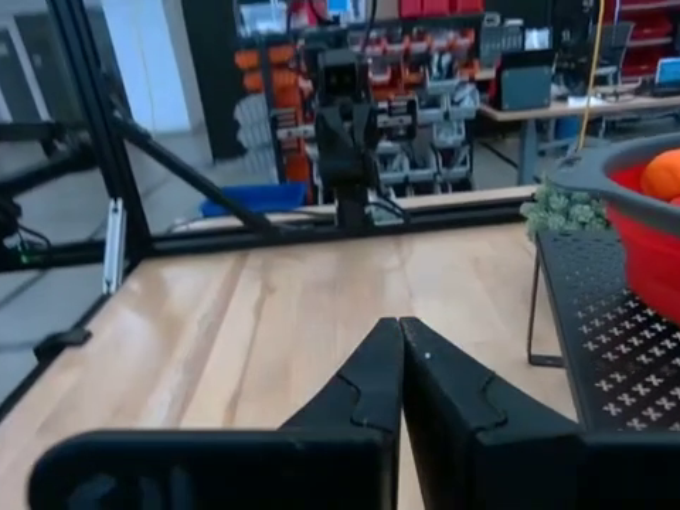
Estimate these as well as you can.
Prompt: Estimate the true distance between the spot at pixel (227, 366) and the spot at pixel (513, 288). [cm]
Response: 35.7

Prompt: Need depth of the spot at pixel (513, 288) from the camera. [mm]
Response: 570

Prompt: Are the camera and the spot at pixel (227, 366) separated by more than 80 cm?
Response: Nope

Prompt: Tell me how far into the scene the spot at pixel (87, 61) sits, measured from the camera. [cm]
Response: 64.3

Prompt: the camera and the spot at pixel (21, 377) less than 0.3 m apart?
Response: Nope

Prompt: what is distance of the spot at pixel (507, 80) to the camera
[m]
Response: 2.158

